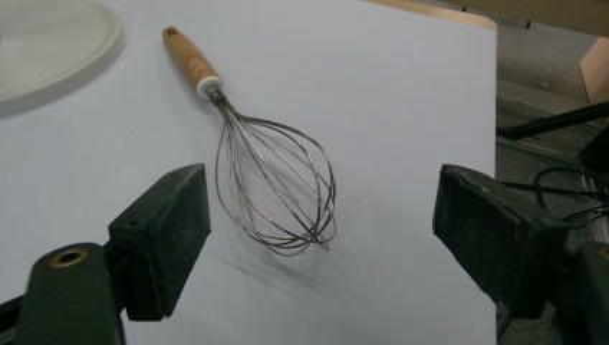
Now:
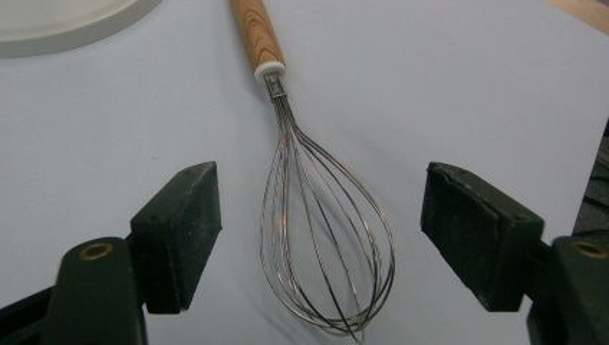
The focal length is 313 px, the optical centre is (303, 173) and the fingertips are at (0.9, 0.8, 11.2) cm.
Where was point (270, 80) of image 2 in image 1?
[210, 90]
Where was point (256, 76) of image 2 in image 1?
[198, 92]
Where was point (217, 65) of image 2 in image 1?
[166, 96]
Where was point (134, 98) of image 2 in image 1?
[95, 131]
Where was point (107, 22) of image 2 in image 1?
[63, 83]
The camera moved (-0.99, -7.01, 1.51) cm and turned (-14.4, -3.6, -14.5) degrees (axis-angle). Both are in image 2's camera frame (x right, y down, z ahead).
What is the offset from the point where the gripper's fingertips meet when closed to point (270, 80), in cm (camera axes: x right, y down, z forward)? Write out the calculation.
Same point in image 1: (210, 90)
Lens distortion: small
Corrected for the turn = (210, 90) rotated by (14.4, 3.6, 14.5) degrees = (258, -21)
Disparity in y = -21 − 80 = -101 px
Pixels from centre = -21 − 173 = -194 px
Depth = (focal length × move down − pixels from centre × move ahead) ÷ disparity = (313 × (-7.01) − (-194) × 1.51) ÷ (-101) = (-2194.13 − (-292.94)) ÷ (-101) = -1901.19 ÷ (-101) = 18.8 cm
Right of the camera = (x − centre x) × depth ÷ focal length = (270 − 303) × 18.8 ÷ 313 = -2.0 cm
Down from the camera = (y − centre y) × depth ÷ focal length = (80 − 173) × 18.8 ÷ 313 = -5.6 cm
Offset = (right, down, depth) − fingertips = (-2.0, -5.6, 18.8) − (0.9, 0.8, 11.2) = (-2.9, -6.4, 7.6) cm
If I closed now, would that point be between the fingertips? no
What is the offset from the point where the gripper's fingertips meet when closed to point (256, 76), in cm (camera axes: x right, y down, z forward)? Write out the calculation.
Same point in image 1: (198, 92)
Lens distortion: small
Corrected for the turn = (198, 92) rotated by (14.4, 3.6, 14.5) degrees = (245, -21)
Disparity in y = -21 − 76 = -97 px
Pixels from centre = -21 − 173 = -194 px
Depth = (focal length × move down − pixels from centre × move ahead) ÷ disparity = (313 × (-7.01) − (-194) × 1.51) ÷ (-97) = (-2194.13 − (-292.94)) ÷ (-97) = -1901.19 ÷ (-97) = 19.6 cm
Right of the camera = (x − centre x) × depth ÷ focal length = (256 − 303) × 19.6 ÷ 313 = -2.9 cm
Down from the camera = (y − centre y) × depth ÷ focal length = (76 − 173) × 19.6 ÷ 313 = -6.1 cm
Offset = (right, down, depth) − fingertips = (-2.9, -6.1, 19.6) − (0.9, 0.8, 11.2) = (-3.8, -6.9, 8.4) cm
If I closed now, would that point be between the fingertips? no
